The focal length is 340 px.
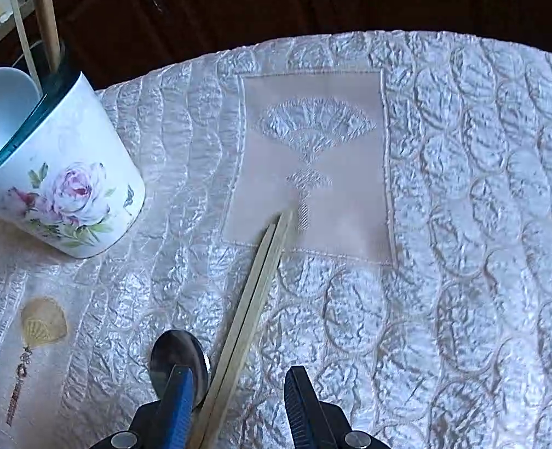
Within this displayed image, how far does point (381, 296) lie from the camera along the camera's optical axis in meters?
0.16

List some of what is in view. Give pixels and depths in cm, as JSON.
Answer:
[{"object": "metal spoon", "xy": [176, 351], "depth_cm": 15.1}, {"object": "floral utensil holder", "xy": [63, 186], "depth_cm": 18.0}, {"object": "quilted cloth", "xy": [473, 231], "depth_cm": 16.1}]

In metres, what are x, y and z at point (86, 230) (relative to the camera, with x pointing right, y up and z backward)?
(-0.133, 0.000, -0.213)

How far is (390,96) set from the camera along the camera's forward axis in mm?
202

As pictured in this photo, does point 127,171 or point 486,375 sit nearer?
point 486,375

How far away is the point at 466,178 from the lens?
6.96 inches

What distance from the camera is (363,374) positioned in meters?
0.14

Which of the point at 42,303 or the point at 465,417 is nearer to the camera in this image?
the point at 465,417

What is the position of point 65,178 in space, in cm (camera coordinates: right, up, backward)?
(-12.6, 3.4, -17.9)

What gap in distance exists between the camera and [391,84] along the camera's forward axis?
0.661ft

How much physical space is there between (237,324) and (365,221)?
3.49 inches

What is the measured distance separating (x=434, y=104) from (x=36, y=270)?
0.33m

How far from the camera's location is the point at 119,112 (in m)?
0.28

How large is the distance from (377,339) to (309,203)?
8.8 centimetres

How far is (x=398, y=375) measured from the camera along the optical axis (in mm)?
131

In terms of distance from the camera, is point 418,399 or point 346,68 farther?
point 346,68

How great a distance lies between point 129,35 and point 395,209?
0.96m

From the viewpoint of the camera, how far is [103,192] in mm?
209
